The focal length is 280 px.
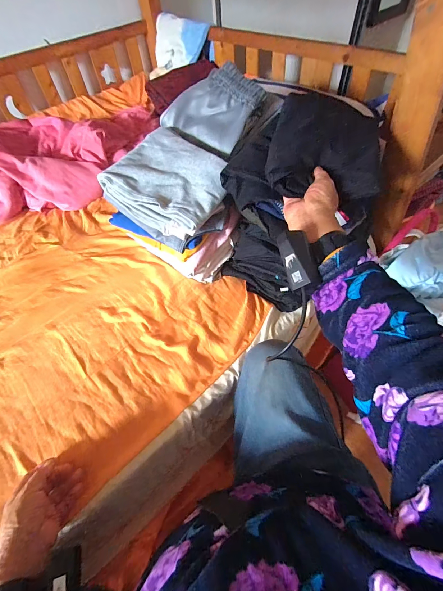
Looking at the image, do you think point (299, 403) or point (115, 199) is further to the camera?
point (115, 199)

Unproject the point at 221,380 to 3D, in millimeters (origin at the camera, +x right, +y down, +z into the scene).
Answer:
(0, 158, 512)

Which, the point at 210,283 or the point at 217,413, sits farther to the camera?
the point at 210,283

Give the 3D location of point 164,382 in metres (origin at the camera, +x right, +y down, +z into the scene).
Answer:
(-0.108, 0.165, 0.522)

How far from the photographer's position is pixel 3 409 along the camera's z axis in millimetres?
503

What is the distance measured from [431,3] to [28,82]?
1.522 metres

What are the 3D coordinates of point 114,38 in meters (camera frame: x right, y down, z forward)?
(-0.523, -1.252, 1.344)

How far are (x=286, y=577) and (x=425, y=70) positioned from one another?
0.626m

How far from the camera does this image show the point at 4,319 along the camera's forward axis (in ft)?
2.015

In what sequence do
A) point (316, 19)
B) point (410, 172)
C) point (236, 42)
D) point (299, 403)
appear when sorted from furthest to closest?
point (316, 19), point (236, 42), point (410, 172), point (299, 403)

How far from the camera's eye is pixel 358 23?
1184mm

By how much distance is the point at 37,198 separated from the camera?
0.833m

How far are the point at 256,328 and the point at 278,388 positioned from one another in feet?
0.558

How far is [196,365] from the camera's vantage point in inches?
21.02

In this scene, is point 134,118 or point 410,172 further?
point 134,118

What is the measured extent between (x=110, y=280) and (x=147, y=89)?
0.971 m

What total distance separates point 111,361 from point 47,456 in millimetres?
177

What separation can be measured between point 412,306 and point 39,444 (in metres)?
0.586

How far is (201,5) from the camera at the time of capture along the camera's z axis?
159.1 centimetres

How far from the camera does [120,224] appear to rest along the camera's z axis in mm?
572

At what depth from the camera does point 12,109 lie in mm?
1219

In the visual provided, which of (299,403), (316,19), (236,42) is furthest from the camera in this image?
(316,19)

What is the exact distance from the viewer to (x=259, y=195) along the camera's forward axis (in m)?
0.454
